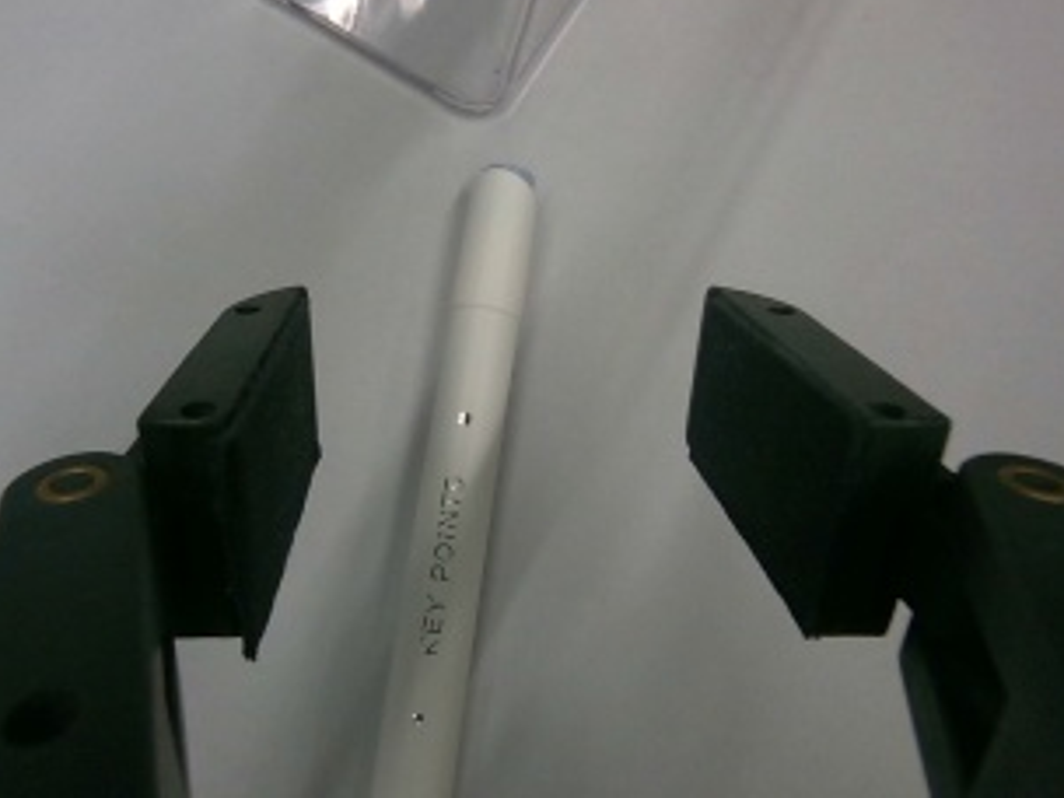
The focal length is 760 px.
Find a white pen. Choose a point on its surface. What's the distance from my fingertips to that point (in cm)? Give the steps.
Where the fingertips would meet: at (520, 421), depth ≈ 11.2 cm
White pen: at (439, 600), depth ≈ 11.9 cm
Forward = object depth - fingertip depth = 11.9 - 11.2 = 0.7 cm
Right of the fingertips ≈ -1.2 cm
Down from the fingertips ≈ 2.8 cm
Distance = sqrt(forward^2 + right^2 + down^2) = sqrt(0.7^2 + (-1.2)^2 + 2.8^2) = 3.1 cm
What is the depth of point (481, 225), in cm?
13.3
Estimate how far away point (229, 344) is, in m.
0.086
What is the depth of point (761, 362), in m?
0.086
